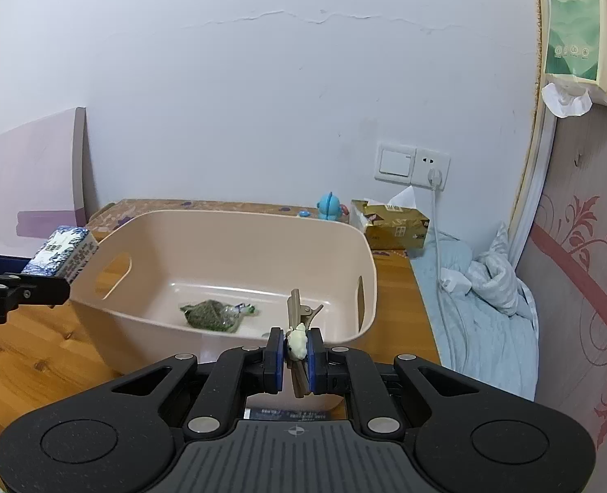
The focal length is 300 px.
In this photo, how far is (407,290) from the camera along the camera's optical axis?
0.457 metres

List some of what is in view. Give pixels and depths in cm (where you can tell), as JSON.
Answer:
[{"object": "tan hair clip", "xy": [299, 305]}, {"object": "greenish packet", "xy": [211, 314], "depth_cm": 34.6}]

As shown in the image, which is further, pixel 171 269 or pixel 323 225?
pixel 171 269

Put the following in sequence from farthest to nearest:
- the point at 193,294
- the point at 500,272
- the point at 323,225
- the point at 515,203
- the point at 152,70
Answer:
the point at 515,203
the point at 152,70
the point at 500,272
the point at 193,294
the point at 323,225

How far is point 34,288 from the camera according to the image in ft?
0.417

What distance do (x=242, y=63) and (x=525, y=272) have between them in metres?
0.847

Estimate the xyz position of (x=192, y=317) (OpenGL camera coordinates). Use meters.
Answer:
(-0.131, -0.083, -0.335)

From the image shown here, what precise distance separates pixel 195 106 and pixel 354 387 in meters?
0.730

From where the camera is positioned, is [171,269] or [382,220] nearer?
[171,269]

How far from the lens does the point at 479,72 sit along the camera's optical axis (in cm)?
52.8

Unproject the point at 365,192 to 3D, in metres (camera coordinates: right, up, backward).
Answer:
(0.147, 0.129, -0.702)

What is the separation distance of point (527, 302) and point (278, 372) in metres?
0.663

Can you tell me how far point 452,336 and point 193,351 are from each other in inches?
16.37

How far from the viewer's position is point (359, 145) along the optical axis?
654 millimetres

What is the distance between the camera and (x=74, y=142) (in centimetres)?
63.2

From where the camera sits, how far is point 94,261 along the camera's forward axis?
28.4cm

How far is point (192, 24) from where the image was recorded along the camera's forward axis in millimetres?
538

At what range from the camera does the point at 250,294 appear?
414 mm
